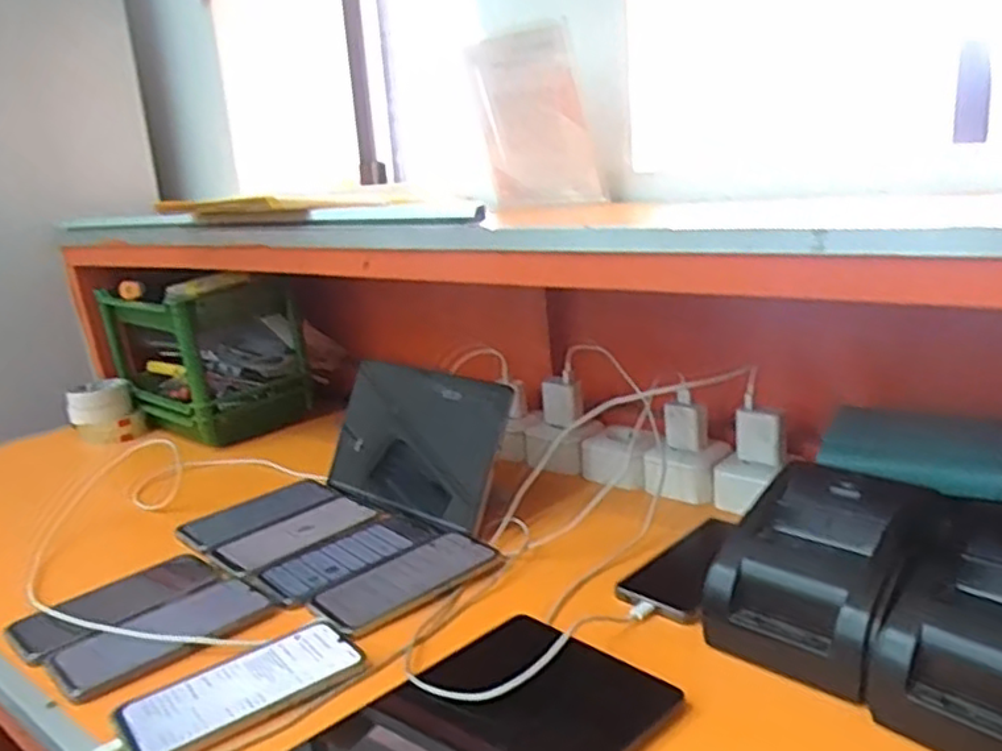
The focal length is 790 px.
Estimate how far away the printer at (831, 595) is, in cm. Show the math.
Opposite edges: (851, 472), (770, 671)
Real span across the view: about 16.5 cm
Apparent span = sqrt((851 - 770)^2 + (671 - 472)^2) = 215 px
Depth = focal length * real span / apparent span = 790 * 16.5 / 215 = 60.6 cm
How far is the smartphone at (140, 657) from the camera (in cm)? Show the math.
Opposite edges: (57, 684), (263, 595)
Real span across the view: about 18.9 cm
Apparent span = sqrt((263 - 57)^2 + (684 - 595)^2) = 224 px
Depth = focal length * real span / apparent span = 790 * 18.9 / 224 = 66.7 cm
